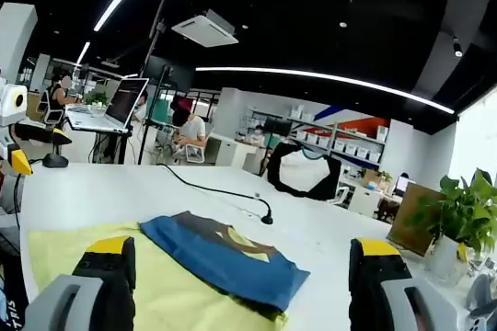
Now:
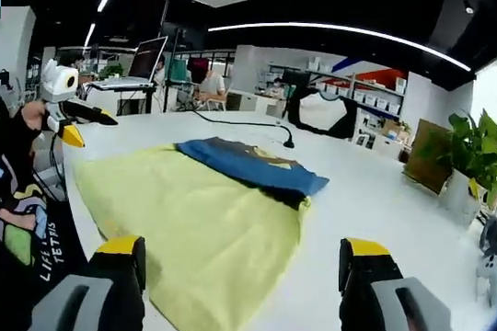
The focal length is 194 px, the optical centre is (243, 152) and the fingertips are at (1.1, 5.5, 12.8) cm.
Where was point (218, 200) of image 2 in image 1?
[185, 313]
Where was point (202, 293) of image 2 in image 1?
out of view
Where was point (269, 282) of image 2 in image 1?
out of view
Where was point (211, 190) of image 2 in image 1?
[177, 298]
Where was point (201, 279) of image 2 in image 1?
out of view
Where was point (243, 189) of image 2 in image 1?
[213, 297]
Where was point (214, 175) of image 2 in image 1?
[182, 273]
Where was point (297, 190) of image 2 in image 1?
[274, 305]
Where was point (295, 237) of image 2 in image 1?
out of view
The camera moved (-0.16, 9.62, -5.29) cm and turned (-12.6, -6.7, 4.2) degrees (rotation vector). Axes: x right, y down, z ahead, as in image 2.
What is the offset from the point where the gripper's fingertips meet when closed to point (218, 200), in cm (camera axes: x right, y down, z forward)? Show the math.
In image 1: (185, 313)
Lens distortion: too large to triangulate
Depth by eye ≈ 27.4 cm
Right of the camera ≈ -3.6 cm
Down from the camera ≈ 7.1 cm
Offset = (right, down, depth) − fingertips = (-3.6, 7.1, 27.4) − (1.1, 5.5, 12.8) = (-4.7, 1.6, 14.6) cm
Between the fingers? no
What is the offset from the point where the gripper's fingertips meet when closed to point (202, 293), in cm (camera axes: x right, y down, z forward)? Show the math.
In image 1: out of view, so can't triangulate
Depth by eye ≈ 13.2 cm
Right of the camera ≈ -3.5 cm
Down from the camera ≈ 12.2 cm
Offset = (right, down, depth) − fingertips = (-3.5, 12.2, 13.2) − (1.1, 5.5, 12.8) = (-4.6, 6.7, 0.4) cm
Between the fingers? no
